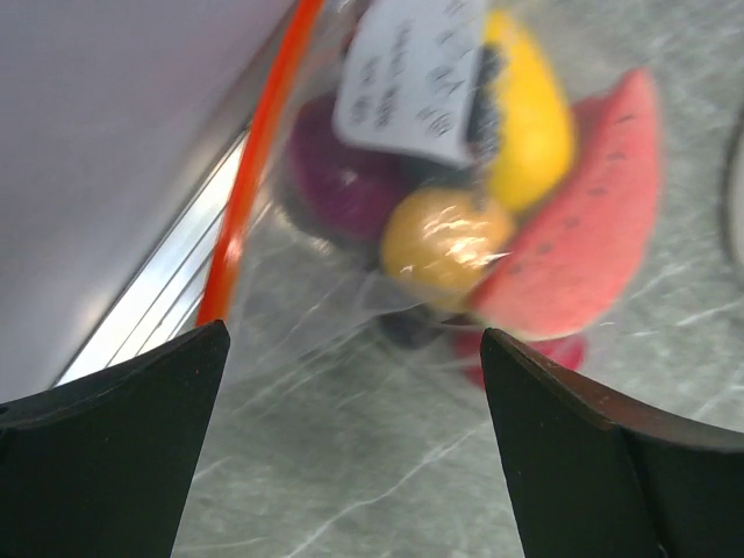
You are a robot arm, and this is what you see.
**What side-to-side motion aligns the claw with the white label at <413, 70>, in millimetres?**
right: 22mm

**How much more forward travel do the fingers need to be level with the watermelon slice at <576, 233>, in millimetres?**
about 72mm

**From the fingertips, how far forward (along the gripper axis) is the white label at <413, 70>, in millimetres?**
about 103mm

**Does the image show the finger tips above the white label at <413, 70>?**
no

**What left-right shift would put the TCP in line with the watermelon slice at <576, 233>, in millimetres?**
right: 101mm

